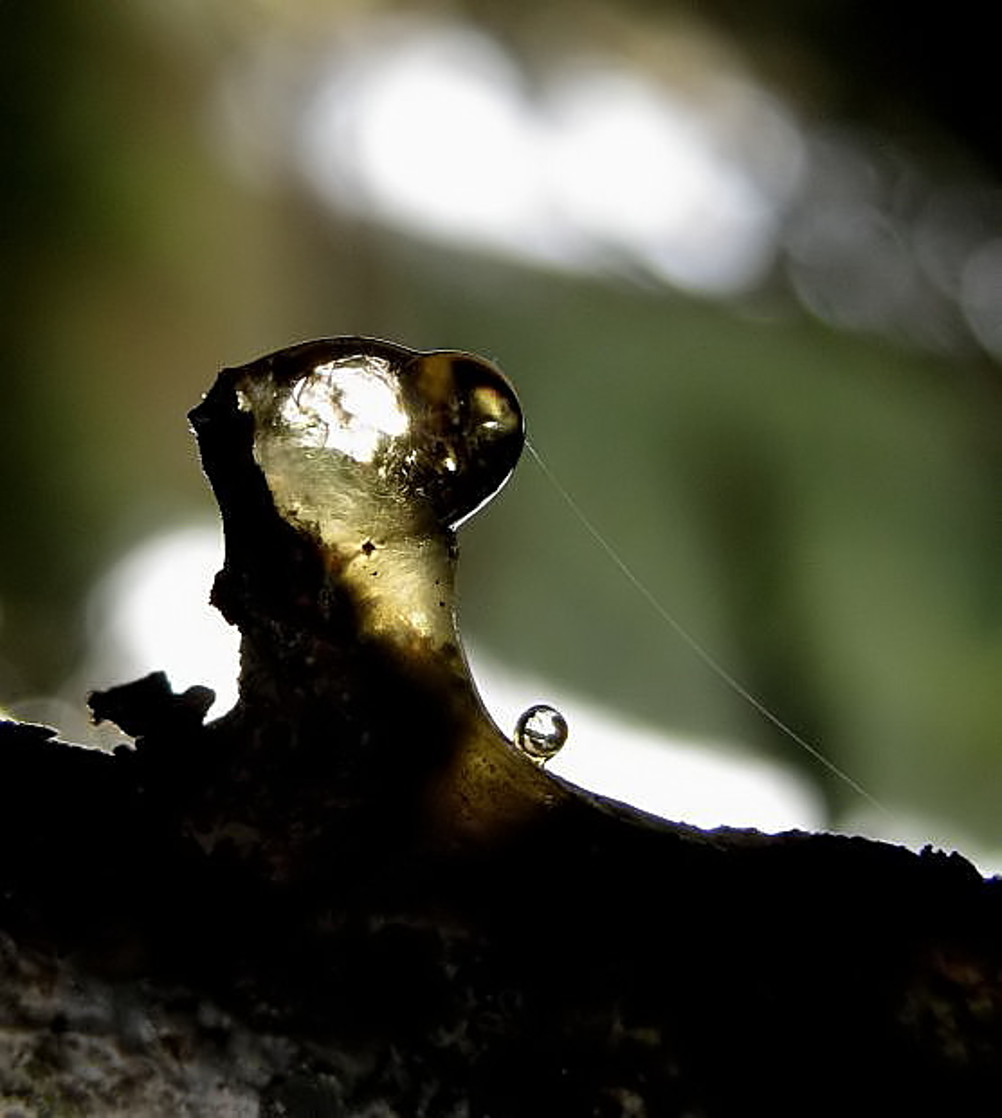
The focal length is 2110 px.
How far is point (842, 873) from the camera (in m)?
0.045
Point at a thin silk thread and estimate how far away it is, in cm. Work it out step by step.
Location: (692, 641)
Edge pixels: (527, 439), (891, 817)
Apparent size = sqrt((891 - 527)^2 + (817 - 439)^2) = 525 px
Physical size: about 2.4 cm
Depth = focal length * physical size / apparent size = 2110 * 2.4 / 525 = 9.6 cm
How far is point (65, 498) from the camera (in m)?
0.093
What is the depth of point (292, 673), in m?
0.046
